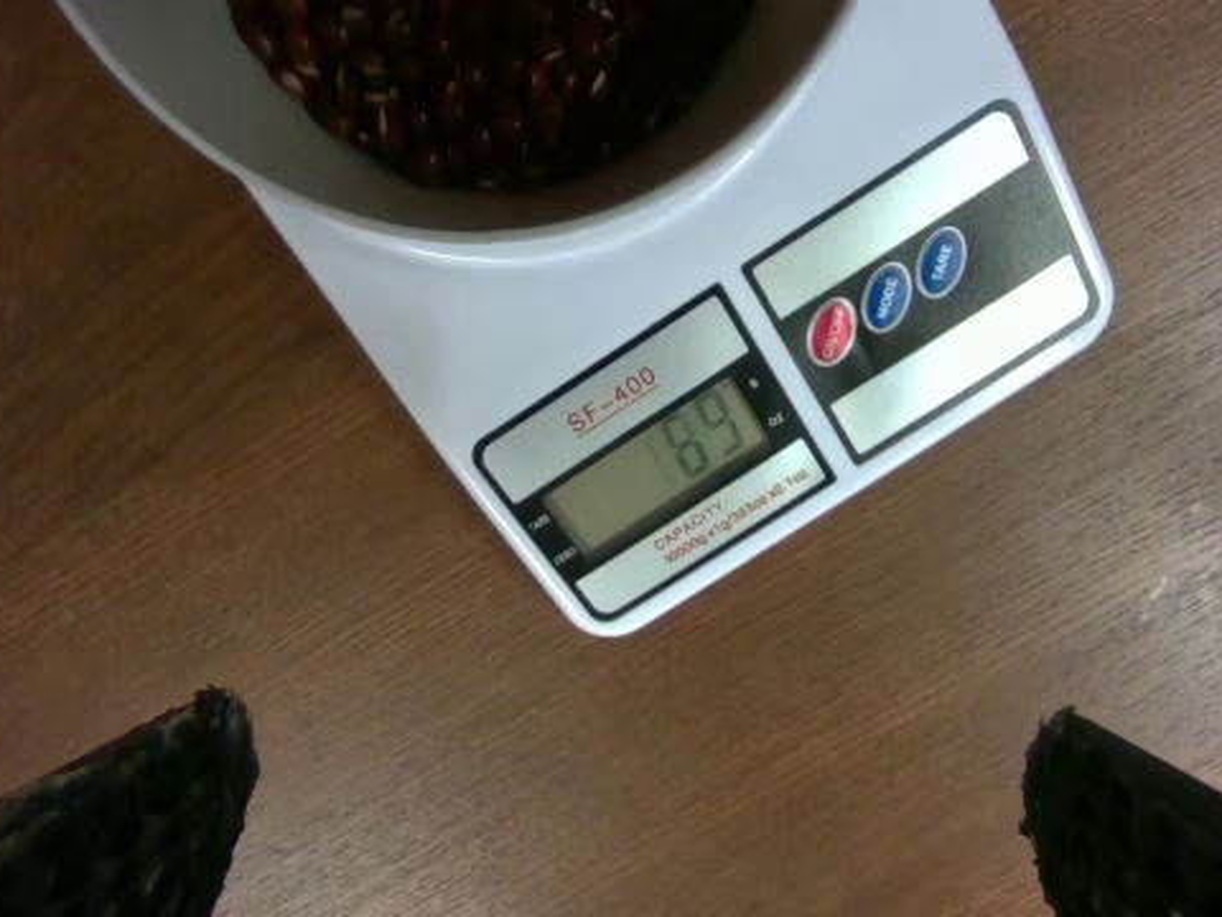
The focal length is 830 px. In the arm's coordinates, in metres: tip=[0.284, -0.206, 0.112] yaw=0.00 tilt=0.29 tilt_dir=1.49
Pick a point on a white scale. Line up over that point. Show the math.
White scale: at (681, 357)
Spot straight below the gripper: (642, 527)
Gap right in the image ~ 0.009 m
Gap up in the image ~ 0.041 m
Image right, in the arm's axes = (cos(yaw), sin(yaw)) = (cos(0.00), sin(0.00)) = (1.000, 0.000)
Image up, in the arm's axes = (-sin(yaw), cos(yaw)) = (0.000, 1.000)
Move = gap right * image right + gap up * image up = 0.009 * (1.000, 0.000) + 0.041 * (0.000, 1.000) = (0.009, 0.041) m
Goal = tip + move = (0.284, -0.206) + (0.009, 0.041) = (0.293, -0.165) m
Distance to move = sqrt(0.009**2 + 0.041**2) = 0.042 m
Lined up already (within 0.02 m)? 0.042 >= 0.02, so no
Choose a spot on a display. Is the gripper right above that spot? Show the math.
Display: at (701, 441)
Spot straight below the gripper: (642, 527)
Gap right in the image ~ 0.014 m
Gap up in the image ~ 0.021 m
Image right, in the arm's axes = (cos(yaw), sin(yaw)) = (cos(0.00), sin(0.00)) = (1.000, 0.000)
Image up, in the arm's axes = (-sin(yaw), cos(yaw)) = (0.000, 1.000)
Move = gap right * image right + gap up * image up = 0.014 * (1.000, 0.000) + 0.021 * (0.000, 1.000) = (0.014, 0.021) m
Goal = tip + move = (0.284, -0.206) + (0.014, 0.021) = (0.298, -0.185) m
Distance to move = sqrt(0.014**2 + 0.021**2) = 0.025 m
Lined up (within 0.02 m)? 0.025 >= 0.02, so no
